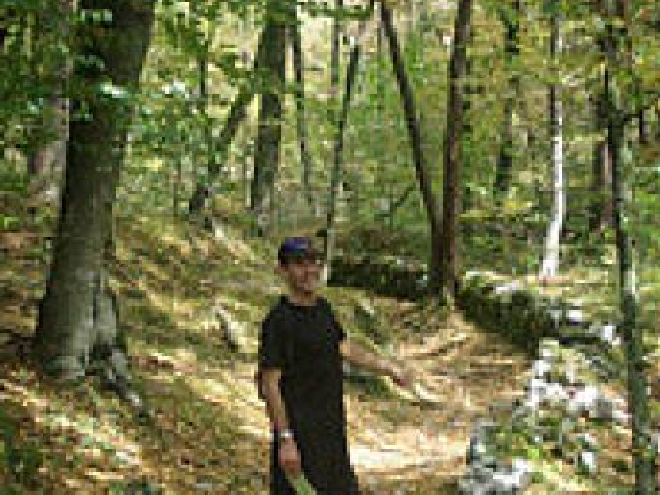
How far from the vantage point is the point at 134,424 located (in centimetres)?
1029

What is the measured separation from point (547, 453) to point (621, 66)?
4.85 metres

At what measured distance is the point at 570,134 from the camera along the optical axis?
87.1 ft

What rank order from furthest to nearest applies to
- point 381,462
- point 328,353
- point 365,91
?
point 365,91
point 381,462
point 328,353

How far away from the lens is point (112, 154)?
10.2 meters

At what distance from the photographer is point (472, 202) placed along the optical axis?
101 feet

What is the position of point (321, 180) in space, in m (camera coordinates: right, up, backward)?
(-0.25, 1.96, -38.33)

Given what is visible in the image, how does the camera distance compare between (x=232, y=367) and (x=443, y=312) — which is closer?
(x=232, y=367)

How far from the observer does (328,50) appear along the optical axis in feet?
139

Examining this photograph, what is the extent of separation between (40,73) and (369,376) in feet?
27.9

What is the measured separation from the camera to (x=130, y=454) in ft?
31.6

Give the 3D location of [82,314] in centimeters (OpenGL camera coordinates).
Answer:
(-189, -51, -1013)

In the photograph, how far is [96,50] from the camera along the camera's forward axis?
10026mm

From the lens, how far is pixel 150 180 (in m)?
33.9

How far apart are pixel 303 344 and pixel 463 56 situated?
13.6 meters

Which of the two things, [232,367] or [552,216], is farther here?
[552,216]

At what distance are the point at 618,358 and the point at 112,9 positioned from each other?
8560 millimetres

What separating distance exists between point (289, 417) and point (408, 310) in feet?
50.5

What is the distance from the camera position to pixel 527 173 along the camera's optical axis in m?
29.4

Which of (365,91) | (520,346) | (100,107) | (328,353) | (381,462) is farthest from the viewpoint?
(365,91)

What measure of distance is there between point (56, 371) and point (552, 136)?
12.5m

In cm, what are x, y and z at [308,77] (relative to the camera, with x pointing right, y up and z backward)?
(-67, 538, -4138)

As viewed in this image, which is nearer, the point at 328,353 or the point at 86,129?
the point at 328,353
